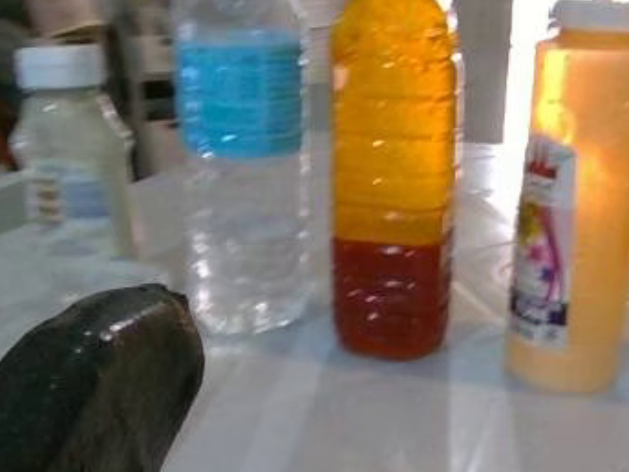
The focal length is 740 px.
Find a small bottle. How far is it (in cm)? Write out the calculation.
Pixel: (598, 72)
Endpoints: (561, 391), (606, 2)
Apparent span = √((606 - 561)² + (391 - 2)²) = 392 px
Actual span ≈ 16.4 cm
Distance from the camera = focal length × actual span / apparent span = 740 × 16.4 / 392 = 31.0 cm
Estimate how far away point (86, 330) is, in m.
0.077
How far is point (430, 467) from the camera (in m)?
0.288
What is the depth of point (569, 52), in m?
0.288
